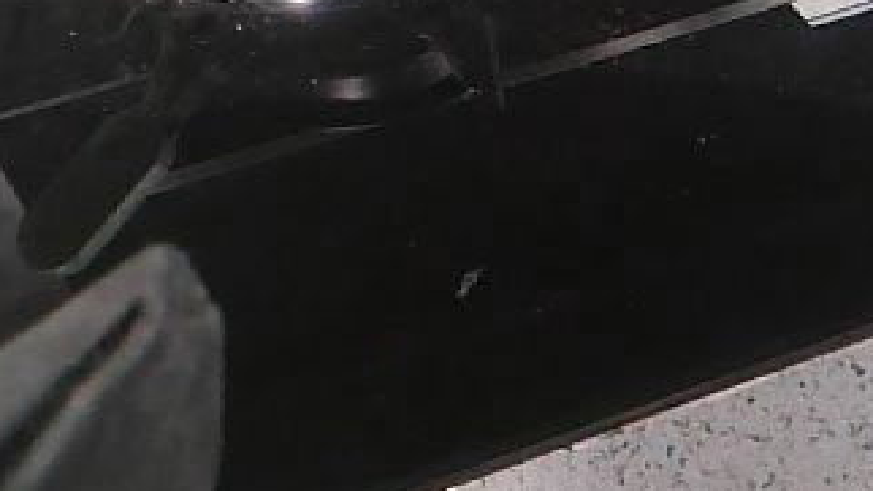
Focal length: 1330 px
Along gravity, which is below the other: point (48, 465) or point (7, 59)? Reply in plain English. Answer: Of point (48, 465) and point (7, 59), point (7, 59) is lower.
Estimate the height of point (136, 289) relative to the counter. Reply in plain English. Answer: Measured up from the counter, point (136, 289) is at 20.7 cm.
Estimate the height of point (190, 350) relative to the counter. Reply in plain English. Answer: Measured up from the counter, point (190, 350) is at 20.1 cm.
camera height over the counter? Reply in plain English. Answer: The camera is 29.1 cm above the counter.
